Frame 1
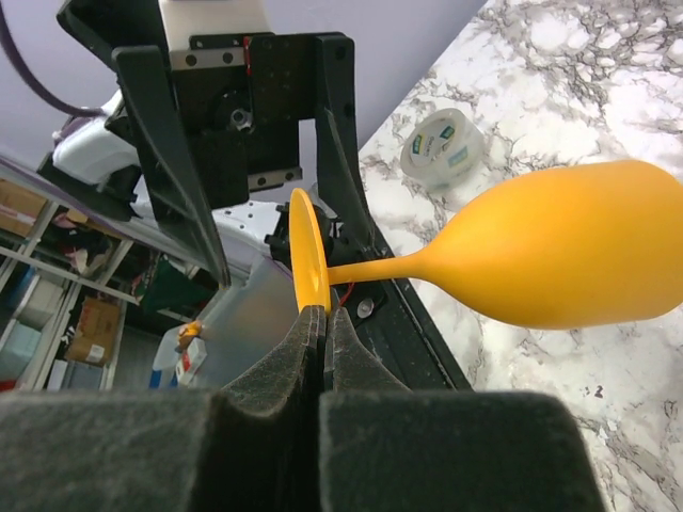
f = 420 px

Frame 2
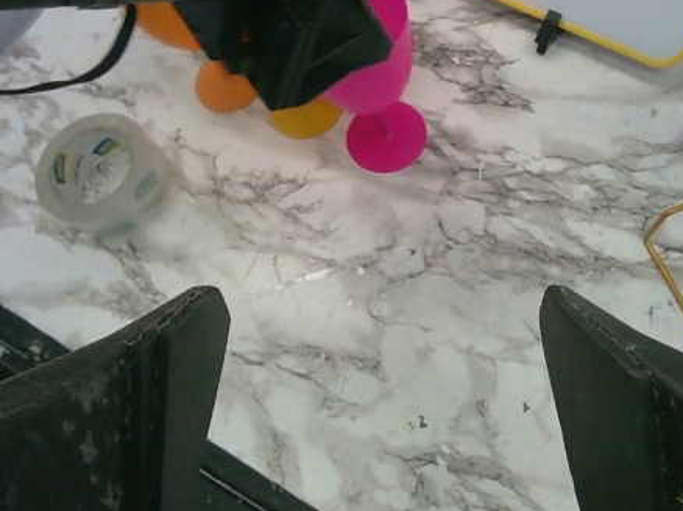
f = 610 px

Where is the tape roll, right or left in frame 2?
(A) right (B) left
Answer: (B) left
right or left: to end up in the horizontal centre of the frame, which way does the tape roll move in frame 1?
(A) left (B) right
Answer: (A) left
